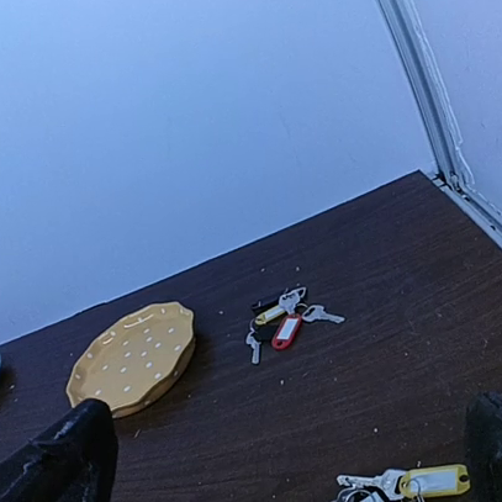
Determine the axial distance between the fingertips and the red-tagged key.

~27.8 centimetres

Lateral offset, tool tip to the yellow tag at <445, 480>?

Right: 10.2 centimetres

For the tool to point directly at the yellow tag at <445, 480>, does it move up or down in the camera picture?

Down

